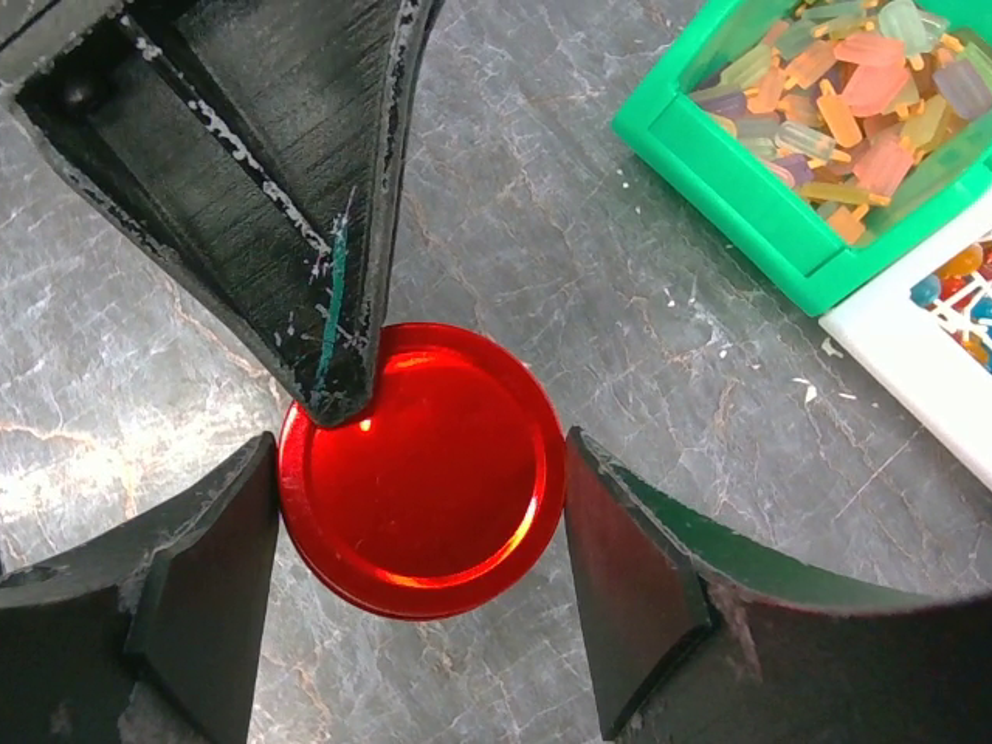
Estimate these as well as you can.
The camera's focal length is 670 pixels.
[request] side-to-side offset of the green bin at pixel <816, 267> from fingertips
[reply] 15.6cm to the right
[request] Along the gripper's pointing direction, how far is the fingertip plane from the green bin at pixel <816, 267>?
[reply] 12.1cm
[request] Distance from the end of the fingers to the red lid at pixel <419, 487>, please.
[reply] 1.3cm
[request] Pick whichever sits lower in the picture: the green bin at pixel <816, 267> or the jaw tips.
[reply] the jaw tips
